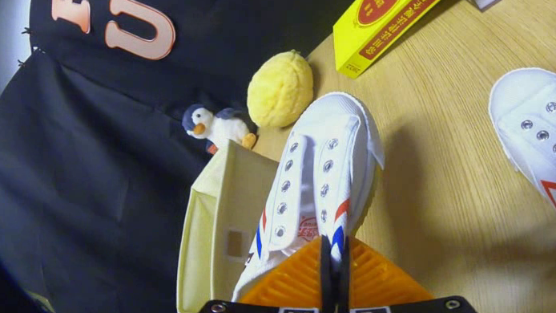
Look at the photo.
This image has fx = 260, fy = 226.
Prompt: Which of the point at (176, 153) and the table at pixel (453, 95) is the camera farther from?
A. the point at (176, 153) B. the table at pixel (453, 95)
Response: A. the point at (176, 153)

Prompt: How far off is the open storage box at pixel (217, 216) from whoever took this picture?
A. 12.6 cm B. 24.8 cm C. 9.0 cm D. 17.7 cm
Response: B. 24.8 cm

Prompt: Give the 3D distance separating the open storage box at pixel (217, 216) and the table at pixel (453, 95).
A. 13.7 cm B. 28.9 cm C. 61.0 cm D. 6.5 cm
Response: B. 28.9 cm

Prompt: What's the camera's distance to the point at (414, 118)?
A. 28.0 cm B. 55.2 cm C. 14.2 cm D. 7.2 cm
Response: A. 28.0 cm

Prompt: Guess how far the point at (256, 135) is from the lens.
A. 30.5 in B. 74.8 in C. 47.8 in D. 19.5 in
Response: A. 30.5 in

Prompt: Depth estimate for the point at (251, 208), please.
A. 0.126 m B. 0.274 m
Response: B. 0.274 m

